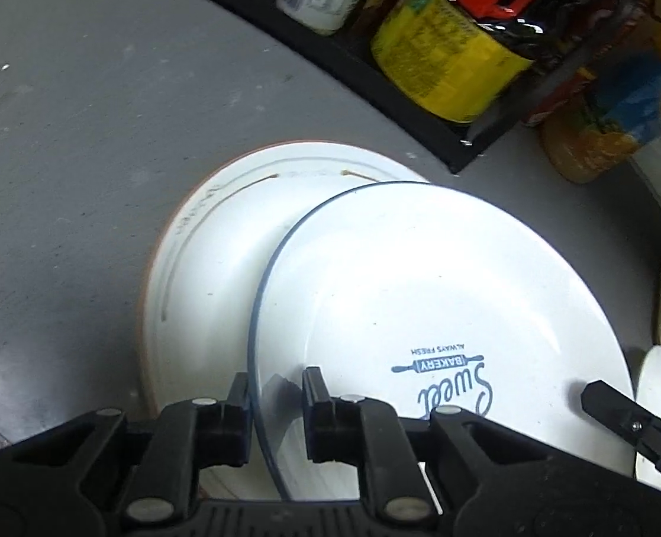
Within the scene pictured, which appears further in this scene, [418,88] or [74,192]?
[418,88]

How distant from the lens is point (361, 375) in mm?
182

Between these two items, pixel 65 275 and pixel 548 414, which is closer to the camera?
pixel 65 275

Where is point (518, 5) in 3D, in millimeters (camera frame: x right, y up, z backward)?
(120, 160, -219)

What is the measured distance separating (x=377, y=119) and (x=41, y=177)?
0.720 ft

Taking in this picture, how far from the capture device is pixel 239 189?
0.196m

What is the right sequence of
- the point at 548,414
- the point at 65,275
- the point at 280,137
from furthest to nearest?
the point at 280,137
the point at 548,414
the point at 65,275

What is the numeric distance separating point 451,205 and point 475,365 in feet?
0.257

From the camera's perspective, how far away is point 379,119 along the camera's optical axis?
0.985 ft

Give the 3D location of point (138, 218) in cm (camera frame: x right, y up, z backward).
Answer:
(-9.2, 2.5, -19.9)

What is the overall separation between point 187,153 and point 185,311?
97 millimetres

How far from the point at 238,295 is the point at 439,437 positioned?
0.394ft

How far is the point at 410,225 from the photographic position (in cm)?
20.4

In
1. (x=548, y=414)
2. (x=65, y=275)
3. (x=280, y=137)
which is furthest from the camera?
(x=280, y=137)

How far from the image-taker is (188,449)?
2.98 inches

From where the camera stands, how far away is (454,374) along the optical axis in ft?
0.659

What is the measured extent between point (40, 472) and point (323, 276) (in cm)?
13.8

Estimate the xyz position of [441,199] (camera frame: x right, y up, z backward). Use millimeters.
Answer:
(53, 33, -205)

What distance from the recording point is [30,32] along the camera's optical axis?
0.204m

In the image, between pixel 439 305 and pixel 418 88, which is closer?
pixel 439 305

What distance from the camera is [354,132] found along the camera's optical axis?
284 millimetres

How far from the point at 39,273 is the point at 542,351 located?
9.90 inches

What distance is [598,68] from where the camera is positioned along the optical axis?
326 millimetres
